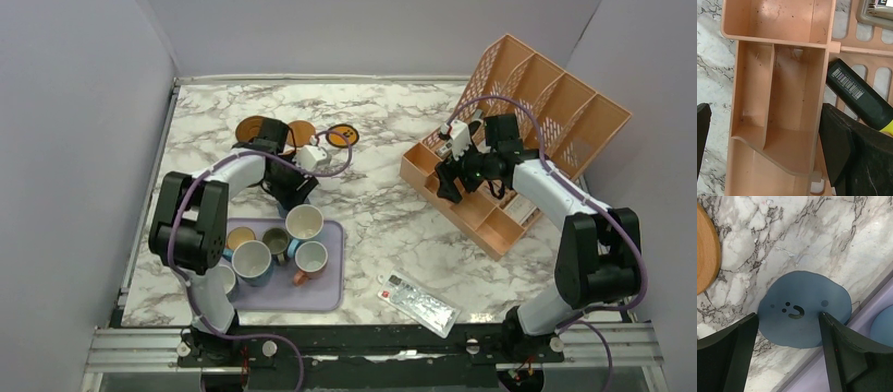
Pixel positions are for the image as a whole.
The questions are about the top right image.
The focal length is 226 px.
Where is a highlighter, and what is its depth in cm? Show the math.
Position in the image: (861, 98)
Opposite edges: (855, 113), (876, 92)
Size in pixels = √((876 - 855)² + (113 - 92)²) = 30 px
Physical size ≈ 2.7 cm
Depth = focal length · physical size / size in pixels = 226 · 2.7 / 30 = 20.3 cm
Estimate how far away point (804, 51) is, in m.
0.208
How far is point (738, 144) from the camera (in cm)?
19.2
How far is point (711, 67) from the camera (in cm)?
22.2
